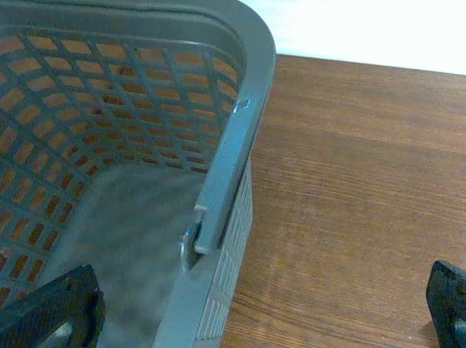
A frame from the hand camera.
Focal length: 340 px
Input: For the grey plastic lattice basket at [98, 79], what's the left/right correction for the gripper?
Output: 161 mm to the left
Input: Question for the scene: gripper goes 100 mm ahead in its facing direction — is the grey plastic lattice basket still beyond it?
Output: Yes
